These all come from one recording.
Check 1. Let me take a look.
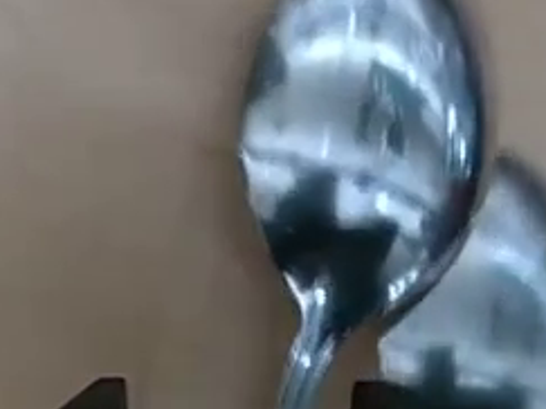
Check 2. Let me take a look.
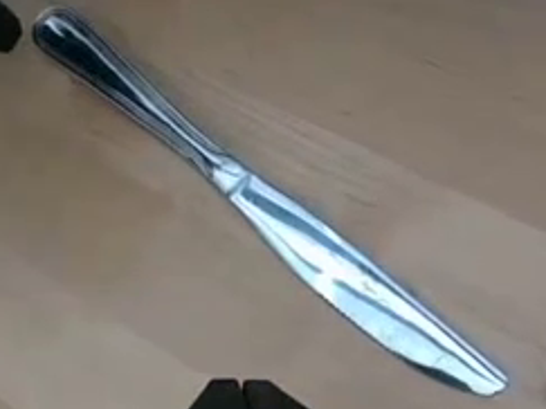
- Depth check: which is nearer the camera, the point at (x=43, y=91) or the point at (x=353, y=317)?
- The point at (x=353, y=317)
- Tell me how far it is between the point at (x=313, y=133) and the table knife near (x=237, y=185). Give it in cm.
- 3.2 centimeters
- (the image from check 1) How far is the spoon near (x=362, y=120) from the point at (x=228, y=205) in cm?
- 2.4 centimeters
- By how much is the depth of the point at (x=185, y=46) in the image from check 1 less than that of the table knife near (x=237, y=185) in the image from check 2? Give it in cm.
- 15.1 centimeters
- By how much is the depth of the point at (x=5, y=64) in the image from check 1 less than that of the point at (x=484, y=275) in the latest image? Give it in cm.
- 13.5 centimeters
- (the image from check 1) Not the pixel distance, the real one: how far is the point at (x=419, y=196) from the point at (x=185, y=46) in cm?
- 4.0 centimeters
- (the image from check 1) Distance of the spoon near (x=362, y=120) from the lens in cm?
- 10.4 centimeters
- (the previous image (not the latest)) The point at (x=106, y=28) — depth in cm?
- 10.7 centimeters
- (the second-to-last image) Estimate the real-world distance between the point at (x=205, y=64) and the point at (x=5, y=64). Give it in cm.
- 2.9 centimeters
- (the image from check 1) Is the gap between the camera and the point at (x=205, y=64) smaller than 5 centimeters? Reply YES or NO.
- NO
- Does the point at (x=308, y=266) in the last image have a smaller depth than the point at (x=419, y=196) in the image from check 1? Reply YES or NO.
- NO
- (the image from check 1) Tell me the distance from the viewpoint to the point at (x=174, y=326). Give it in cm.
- 11.0 centimeters
